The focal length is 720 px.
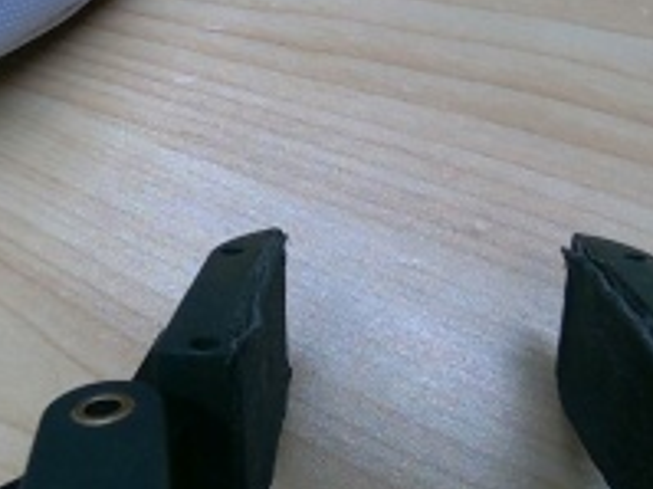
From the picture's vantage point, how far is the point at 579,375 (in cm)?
8.6

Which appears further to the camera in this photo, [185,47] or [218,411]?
[185,47]

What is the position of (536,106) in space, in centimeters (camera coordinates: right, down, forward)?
(4.0, -2.6, 13.5)

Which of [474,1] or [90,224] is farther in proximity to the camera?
[474,1]

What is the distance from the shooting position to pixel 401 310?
0.114m

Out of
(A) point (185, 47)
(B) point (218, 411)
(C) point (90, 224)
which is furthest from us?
(A) point (185, 47)

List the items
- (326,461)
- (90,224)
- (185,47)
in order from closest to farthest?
(326,461) < (90,224) < (185,47)

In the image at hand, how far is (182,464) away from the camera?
0.224 ft

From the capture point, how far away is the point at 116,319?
0.379ft

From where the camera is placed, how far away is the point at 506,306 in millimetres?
113

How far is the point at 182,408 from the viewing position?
0.215 feet

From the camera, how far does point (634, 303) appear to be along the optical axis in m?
0.074

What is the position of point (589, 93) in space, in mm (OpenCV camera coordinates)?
(51, -29, 136)

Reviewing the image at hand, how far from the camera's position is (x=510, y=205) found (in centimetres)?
12.3

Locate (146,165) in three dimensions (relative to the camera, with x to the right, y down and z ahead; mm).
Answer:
(-32, -14, 132)

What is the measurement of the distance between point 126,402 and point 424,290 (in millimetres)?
61

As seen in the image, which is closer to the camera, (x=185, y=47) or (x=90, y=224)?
(x=90, y=224)

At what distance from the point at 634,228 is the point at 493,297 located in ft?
0.094

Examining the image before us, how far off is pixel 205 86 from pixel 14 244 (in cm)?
4.6

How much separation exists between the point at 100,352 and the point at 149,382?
49 mm

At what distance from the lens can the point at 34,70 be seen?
0.478ft

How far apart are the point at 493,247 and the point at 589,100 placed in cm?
4.0
